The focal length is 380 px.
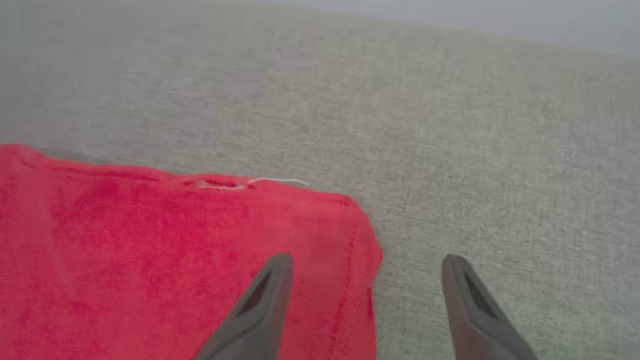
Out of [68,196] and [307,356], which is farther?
[68,196]

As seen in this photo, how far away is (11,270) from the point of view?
161 mm

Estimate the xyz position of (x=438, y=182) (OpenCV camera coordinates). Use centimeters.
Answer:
(5.4, 0.1, 16.8)

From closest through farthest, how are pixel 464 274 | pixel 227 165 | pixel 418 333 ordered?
1. pixel 464 274
2. pixel 418 333
3. pixel 227 165

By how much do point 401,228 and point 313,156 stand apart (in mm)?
55

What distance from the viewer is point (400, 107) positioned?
0.198 meters

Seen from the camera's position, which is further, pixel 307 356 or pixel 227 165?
pixel 227 165

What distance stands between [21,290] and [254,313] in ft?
0.418

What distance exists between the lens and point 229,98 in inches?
8.44

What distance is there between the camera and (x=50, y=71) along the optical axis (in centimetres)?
24.7

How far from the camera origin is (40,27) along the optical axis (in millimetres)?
281

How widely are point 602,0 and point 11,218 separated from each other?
0.455 m

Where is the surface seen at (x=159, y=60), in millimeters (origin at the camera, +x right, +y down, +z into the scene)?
(-92, -68, 242)

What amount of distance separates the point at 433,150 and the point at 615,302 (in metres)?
0.099

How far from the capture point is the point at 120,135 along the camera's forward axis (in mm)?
206

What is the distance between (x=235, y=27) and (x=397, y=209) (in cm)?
16.7

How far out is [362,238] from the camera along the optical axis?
148mm

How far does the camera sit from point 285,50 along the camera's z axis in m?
0.237

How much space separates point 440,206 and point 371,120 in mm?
60

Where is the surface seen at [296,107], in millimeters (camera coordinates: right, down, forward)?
(-12, -37, 205)

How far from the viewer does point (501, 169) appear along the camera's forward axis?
0.169 metres

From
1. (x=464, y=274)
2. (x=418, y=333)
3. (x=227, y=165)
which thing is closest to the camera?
(x=464, y=274)

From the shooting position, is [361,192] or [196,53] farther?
[196,53]
